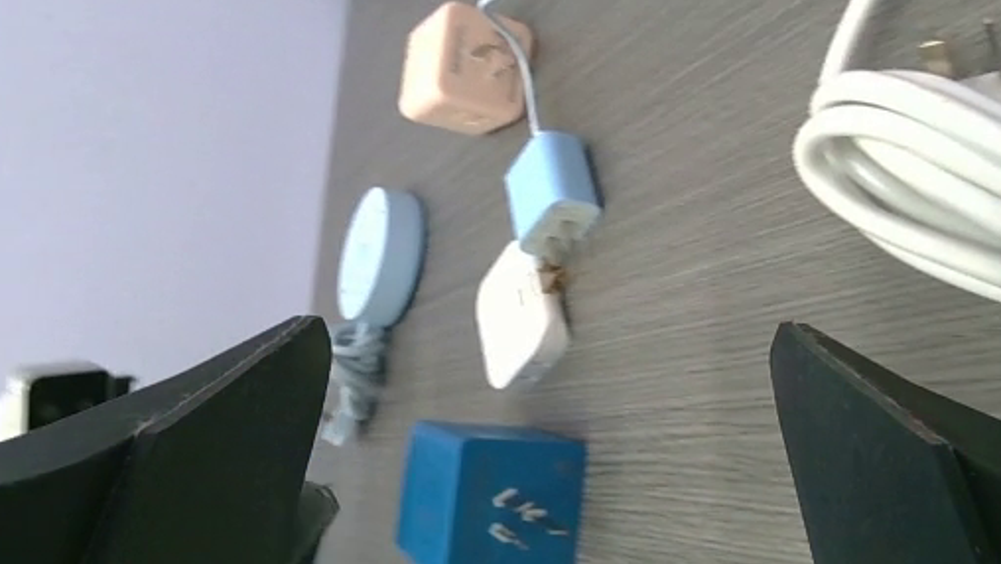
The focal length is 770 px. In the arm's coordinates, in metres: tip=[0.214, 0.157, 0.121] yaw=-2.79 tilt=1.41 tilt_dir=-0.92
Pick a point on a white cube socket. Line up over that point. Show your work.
White cube socket: at (525, 336)
Spot straight below the gripper: (920, 394)
Offset right in the picture ≈ -0.184 m
Offset up in the picture ≈ 0.053 m
Picture right, in the arm's axes = (cos(yaw), sin(yaw)) = (cos(-2.79), sin(-2.79)) = (-0.939, -0.344)
Picture up, in the arm's axes = (-sin(yaw), cos(yaw)) = (0.344, -0.939)
Move = offset right · picture right + offset up · picture up = -0.184 · (-0.939, -0.344) + 0.053 · (0.344, -0.939) = (0.191, 0.014) m
Target = tip + move = (0.214, 0.157) + (0.191, 0.014) = (0.405, 0.171) m
Distance to move = √(0.191² + 0.014²) = 0.192 m
Lined up before moving (within 0.02 m)? 0.192 ≥ 0.02, so no
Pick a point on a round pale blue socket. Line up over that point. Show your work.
Round pale blue socket: at (385, 243)
Spot straight below the gripper: (920, 394)
Offset right in the picture ≈ -0.359 m
Offset up in the picture ≈ 0.152 m
Picture right, in the arm's axes = (cos(yaw), sin(yaw)) = (cos(-2.79), sin(-2.79)) = (-0.939, -0.344)
Picture up, in the arm's axes = (-sin(yaw), cos(yaw)) = (0.344, -0.939)
Move = offset right · picture right + offset up · picture up = -0.359 · (-0.939, -0.344) + 0.152 · (0.344, -0.939) = (0.389, -0.019) m
Target = tip + move = (0.214, 0.157) + (0.389, -0.019) = (0.603, 0.138) m
Distance to move = √(0.389² + (-0.019)²) = 0.389 m
Lined up before moving (within 0.02 m)? 0.389 ≥ 0.02, so no
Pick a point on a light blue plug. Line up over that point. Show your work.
Light blue plug: at (550, 188)
Spot straight below the gripper: (920, 394)
Offset right in the picture ≈ -0.142 m
Offset up in the picture ≈ 0.109 m
Picture right, in the arm's axes = (cos(yaw), sin(yaw)) = (cos(-2.79), sin(-2.79)) = (-0.939, -0.344)
Picture up, in the arm's axes = (-sin(yaw), cos(yaw)) = (0.344, -0.939)
Move = offset right · picture right + offset up · picture up = -0.142 · (-0.939, -0.344) + 0.109 · (0.344, -0.939) = (0.171, -0.054) m
Target = tip + move = (0.214, 0.157) + (0.171, -0.054) = (0.385, 0.103) m
Distance to move = √(0.171² + (-0.054)²) = 0.179 m
Lined up before moving (within 0.02 m)? 0.179 ≥ 0.02, so no
